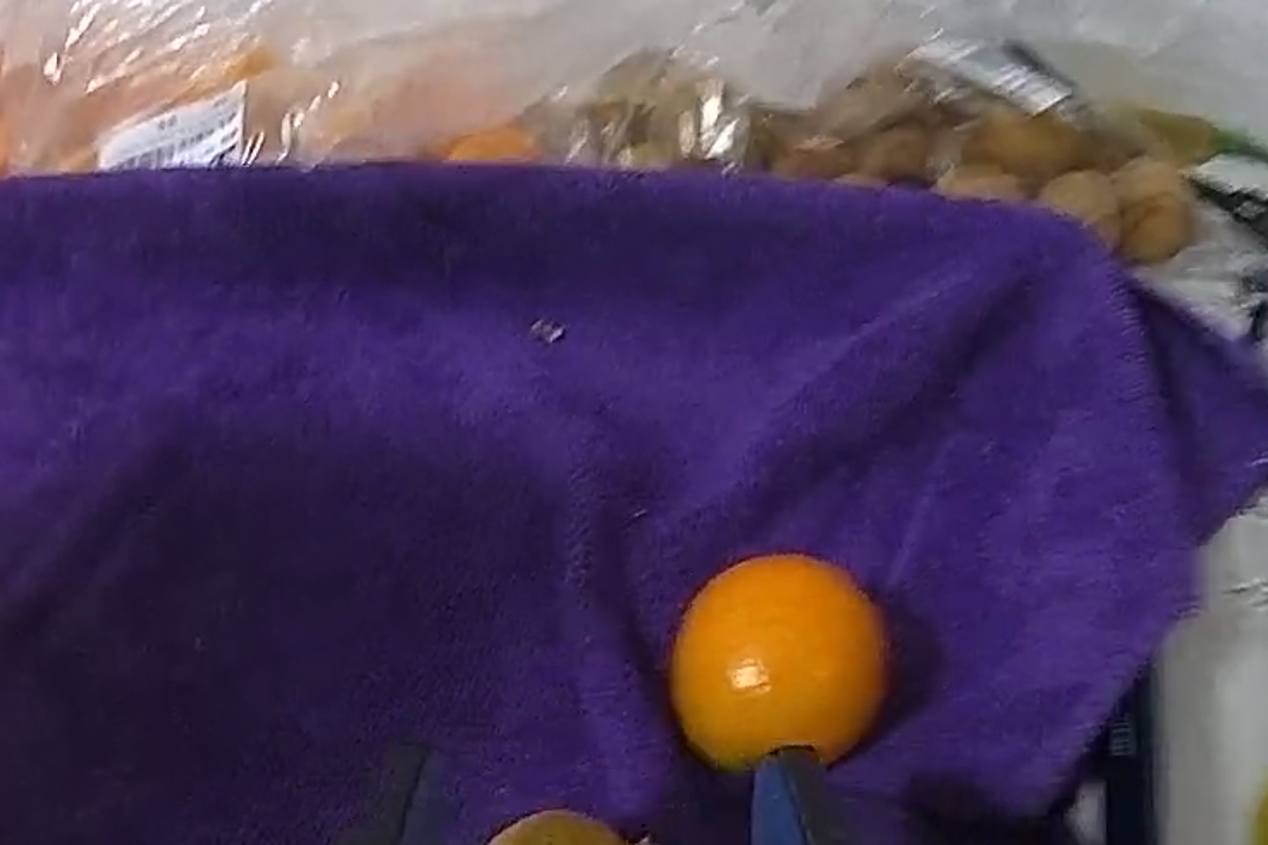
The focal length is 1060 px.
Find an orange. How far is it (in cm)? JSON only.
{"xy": [775, 642], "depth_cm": 15.1}
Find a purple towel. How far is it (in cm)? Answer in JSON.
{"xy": [279, 479], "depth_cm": 22.0}
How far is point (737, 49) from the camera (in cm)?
21.8
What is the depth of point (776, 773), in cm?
11.1
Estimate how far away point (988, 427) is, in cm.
19.5
